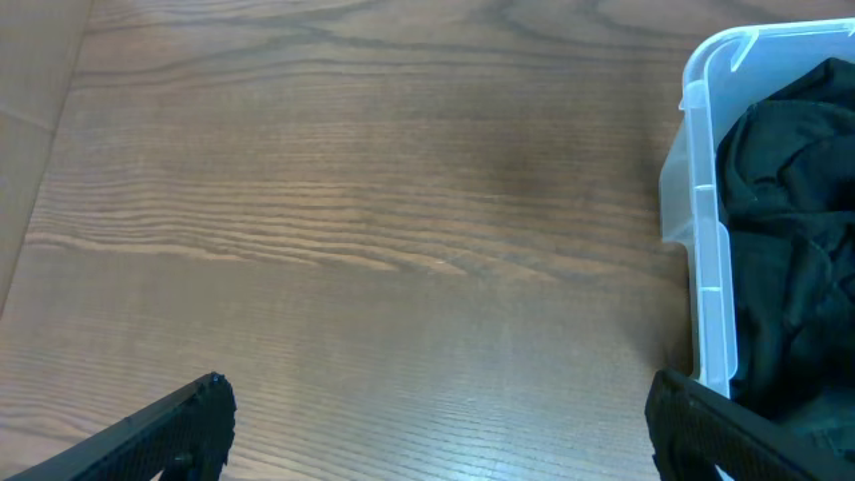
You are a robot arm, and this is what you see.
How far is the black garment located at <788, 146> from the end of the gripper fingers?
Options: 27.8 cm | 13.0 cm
27.8 cm
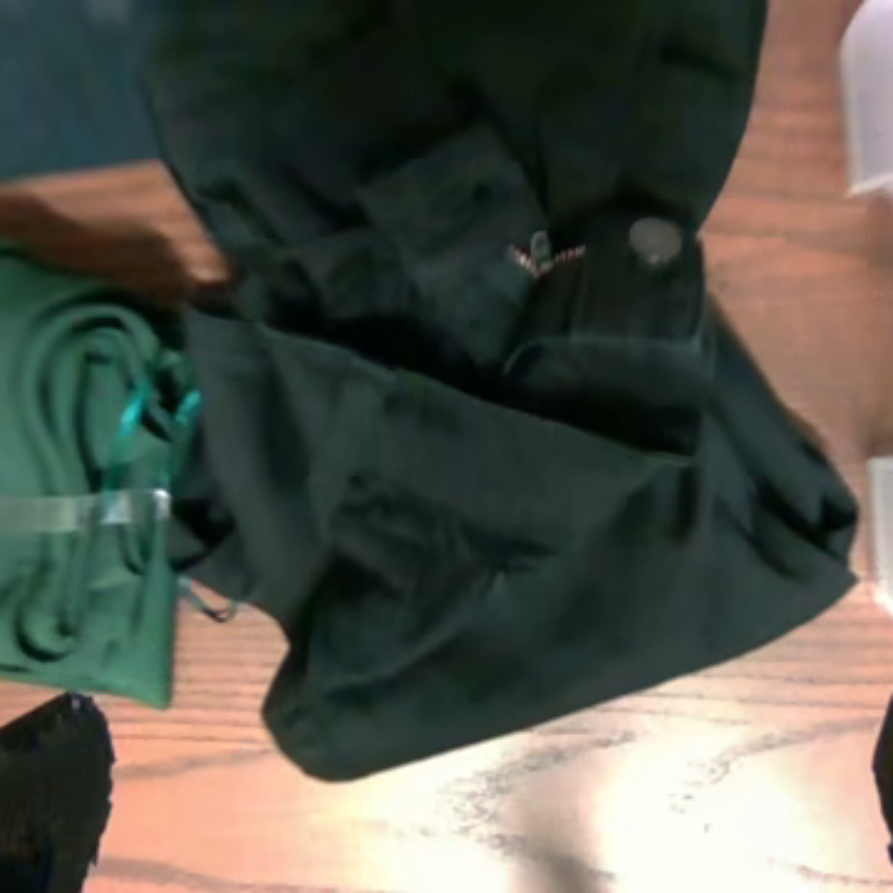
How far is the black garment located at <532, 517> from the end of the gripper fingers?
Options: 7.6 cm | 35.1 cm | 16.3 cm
16.3 cm
